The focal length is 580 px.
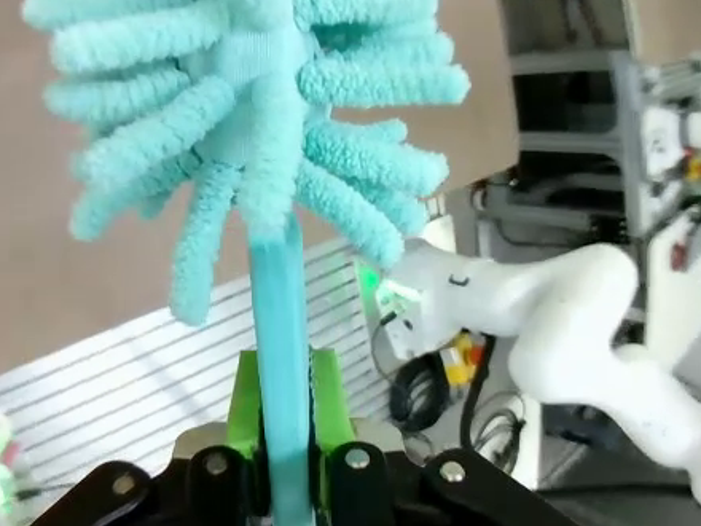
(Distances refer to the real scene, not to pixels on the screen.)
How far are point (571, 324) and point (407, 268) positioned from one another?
31.5 cm

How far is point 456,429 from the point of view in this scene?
1122mm

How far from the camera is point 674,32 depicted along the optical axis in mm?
1618

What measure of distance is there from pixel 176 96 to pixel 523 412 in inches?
47.48

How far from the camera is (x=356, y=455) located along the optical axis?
10.8 cm

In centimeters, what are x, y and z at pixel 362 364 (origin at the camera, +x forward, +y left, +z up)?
(100.4, -2.2, -17.7)

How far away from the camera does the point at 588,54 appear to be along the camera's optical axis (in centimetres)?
164.6

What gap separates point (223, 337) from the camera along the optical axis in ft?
2.71

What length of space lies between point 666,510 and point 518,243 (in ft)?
6.03

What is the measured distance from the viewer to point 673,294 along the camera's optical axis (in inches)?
72.50

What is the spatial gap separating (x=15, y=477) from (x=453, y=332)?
0.71m

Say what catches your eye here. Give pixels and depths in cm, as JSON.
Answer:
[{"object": "duster", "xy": [260, 62], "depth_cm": 8.3}]

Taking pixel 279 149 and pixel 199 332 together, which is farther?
pixel 199 332

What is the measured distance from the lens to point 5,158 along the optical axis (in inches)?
18.66

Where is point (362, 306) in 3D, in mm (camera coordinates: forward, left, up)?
(981, -21, -74)

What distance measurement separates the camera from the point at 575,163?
240.3 cm

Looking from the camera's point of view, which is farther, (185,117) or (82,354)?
(82,354)

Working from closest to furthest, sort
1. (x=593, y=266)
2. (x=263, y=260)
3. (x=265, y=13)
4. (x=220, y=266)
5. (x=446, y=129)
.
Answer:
(x=265, y=13)
(x=263, y=260)
(x=220, y=266)
(x=593, y=266)
(x=446, y=129)
